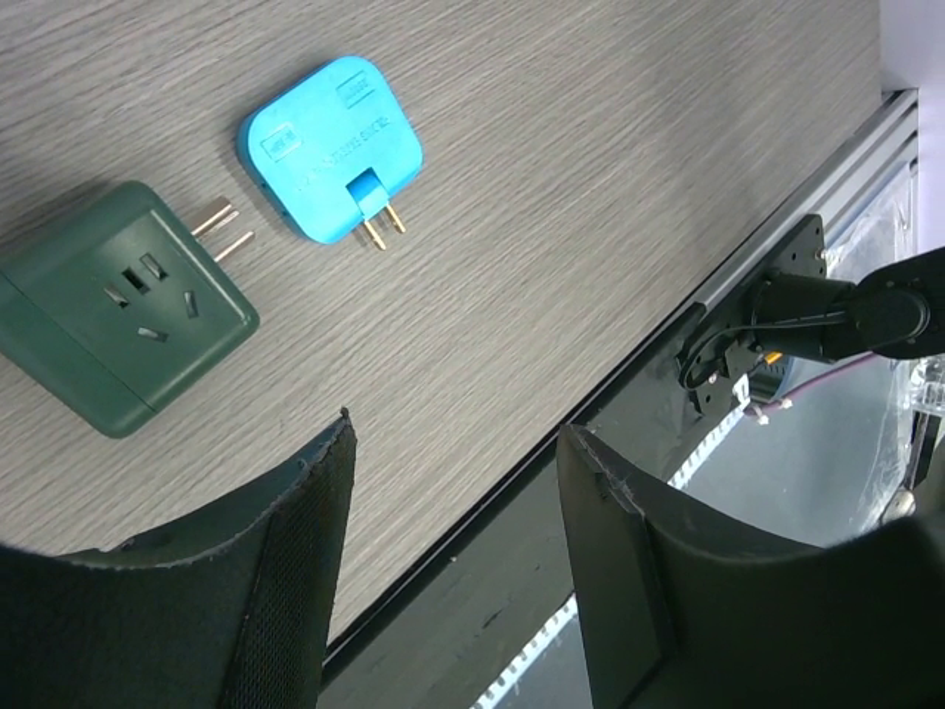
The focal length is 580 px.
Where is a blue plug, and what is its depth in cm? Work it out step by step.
Position in the image: (330, 149)
Edges: (291, 87), (378, 215)
Size in pixels = sqrt((378 - 291)^2 + (215 - 87)^2) = 155 px
Real size ≈ 5.8 cm
Distance from the camera = focal length * real size / size in pixels = 580 * 5.8 / 155 = 21.7 cm
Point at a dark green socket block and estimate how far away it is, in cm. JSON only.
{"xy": [123, 303], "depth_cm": 16.1}
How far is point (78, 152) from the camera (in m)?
0.193
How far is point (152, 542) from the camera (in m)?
0.072
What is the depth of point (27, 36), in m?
0.179
